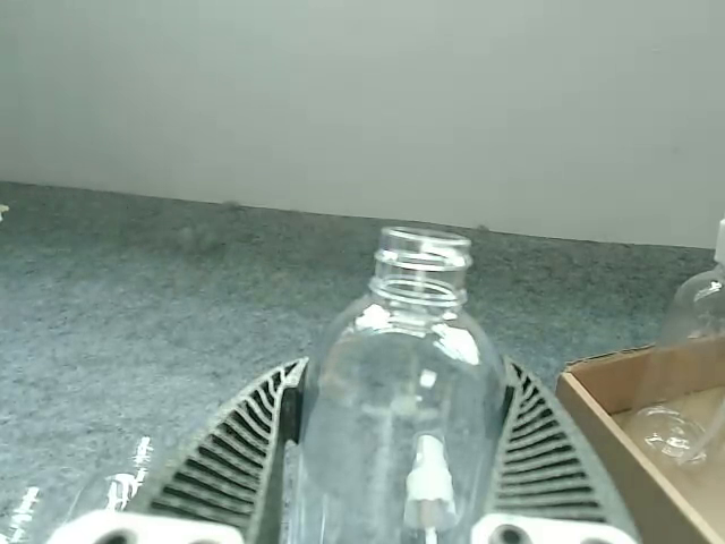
### Give the depth of point (545,501) relative to the camera.
The depth is 86 mm.

### So how far away from us is point (390,475) in this picture?
It's roughly 110 mm from the lens.

### Camera-to-pale wall at (364,102) range?
It's roughly 440 mm from the lens.

### Looking at this photo, is point (169,399) or the cardboard box farther from where the picture was taken?
The more distant is point (169,399).

